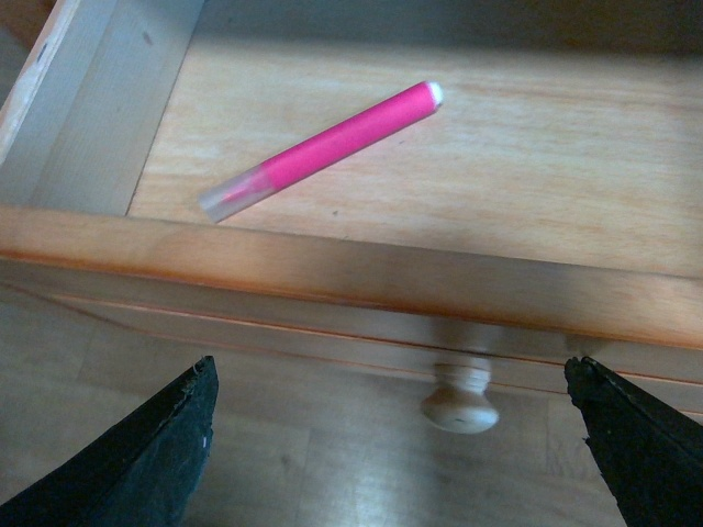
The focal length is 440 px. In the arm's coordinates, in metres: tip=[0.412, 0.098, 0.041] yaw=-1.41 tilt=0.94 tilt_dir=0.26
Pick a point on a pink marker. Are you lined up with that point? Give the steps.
Pink marker: at (415, 103)
Where the gripper would land, going straight down: (405, 439)
Error right in the image ~ 0.013 m
Error up in the image ~ 0.142 m
Image right, in the arm's axes = (cos(yaw), sin(yaw)) = (cos(-1.41), sin(-1.41)) = (0.160, -0.987)
Image up, in the arm's axes = (-sin(yaw), cos(yaw)) = (0.987, 0.160)
Move = error right * image right + error up * image up = 0.013 * (0.160, -0.987) + 0.142 * (0.987, 0.160) = (0.142, 0.010) m
Goal = tip + move = (0.412, 0.098) + (0.142, 0.010) = (0.554, 0.108) m
Distance to move = sqrt(0.142**2 + 0.010**2) = 0.142 m
Lined up (within 0.02 m)? 0.142 >= 0.02, so no
